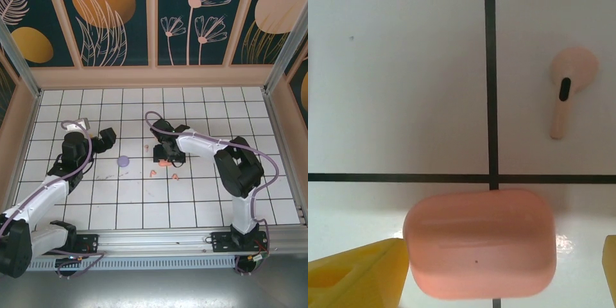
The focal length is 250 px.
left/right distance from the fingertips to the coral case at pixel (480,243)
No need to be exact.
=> 1 cm left.
